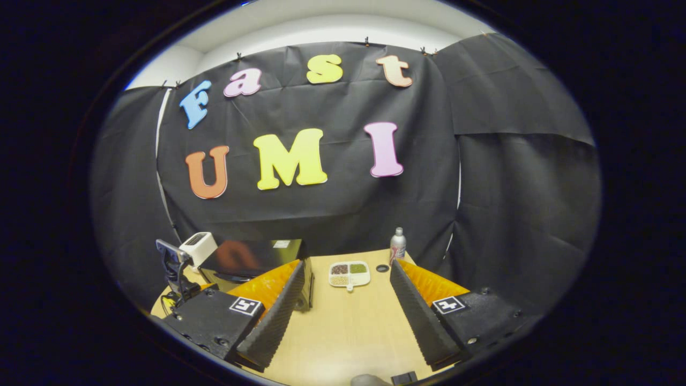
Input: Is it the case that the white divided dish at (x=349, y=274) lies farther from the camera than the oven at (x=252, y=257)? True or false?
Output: True.
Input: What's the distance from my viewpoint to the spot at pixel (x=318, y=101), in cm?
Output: About 70.1 centimetres.
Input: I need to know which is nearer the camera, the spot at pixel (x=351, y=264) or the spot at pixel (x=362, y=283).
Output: The spot at pixel (x=362, y=283).
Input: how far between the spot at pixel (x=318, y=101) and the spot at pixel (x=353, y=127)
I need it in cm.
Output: About 23.5 centimetres.
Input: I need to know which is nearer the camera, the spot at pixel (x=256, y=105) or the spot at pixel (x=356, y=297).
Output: The spot at pixel (x=356, y=297).
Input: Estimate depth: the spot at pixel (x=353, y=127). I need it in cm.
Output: About 74.0 centimetres.
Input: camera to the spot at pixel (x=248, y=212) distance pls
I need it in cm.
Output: About 78.1 centimetres.
